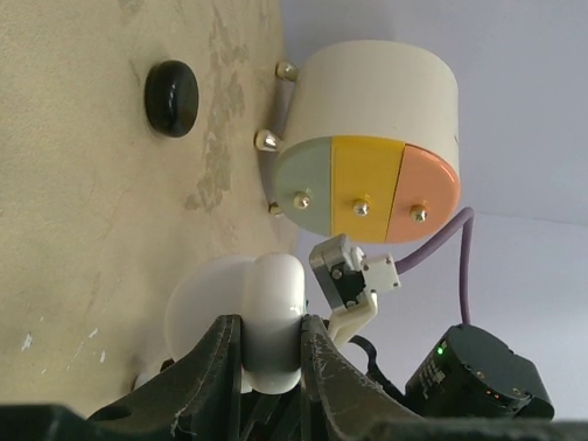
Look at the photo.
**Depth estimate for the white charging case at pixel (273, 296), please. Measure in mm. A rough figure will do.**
138mm

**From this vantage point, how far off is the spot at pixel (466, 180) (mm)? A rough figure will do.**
902mm

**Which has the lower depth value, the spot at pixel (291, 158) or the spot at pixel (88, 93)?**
The spot at pixel (88, 93)

